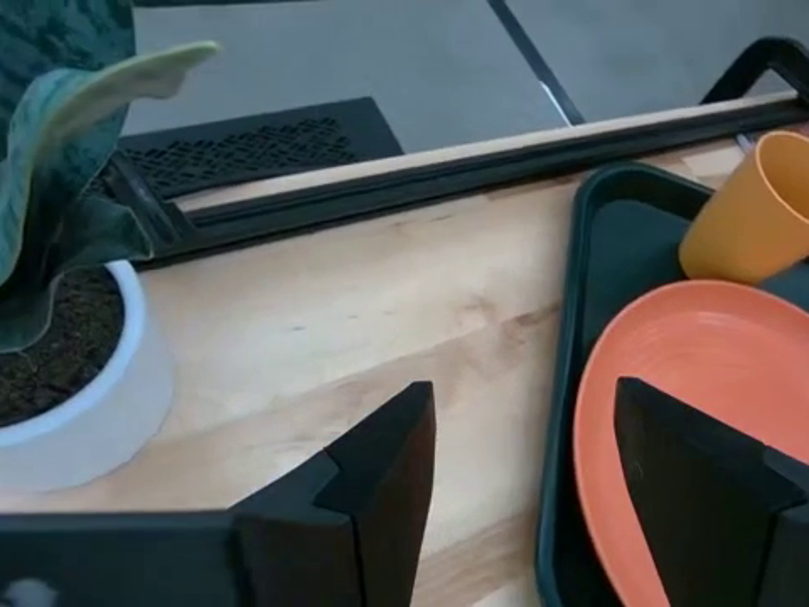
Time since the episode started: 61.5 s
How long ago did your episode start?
61.5 s

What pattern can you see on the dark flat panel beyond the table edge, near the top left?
a lattice of small openings

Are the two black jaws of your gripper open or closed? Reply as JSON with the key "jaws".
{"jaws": "open"}

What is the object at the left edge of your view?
It is a potted plant with big green leaves.

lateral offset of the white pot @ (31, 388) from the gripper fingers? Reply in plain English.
My estimate is 0.165m left.

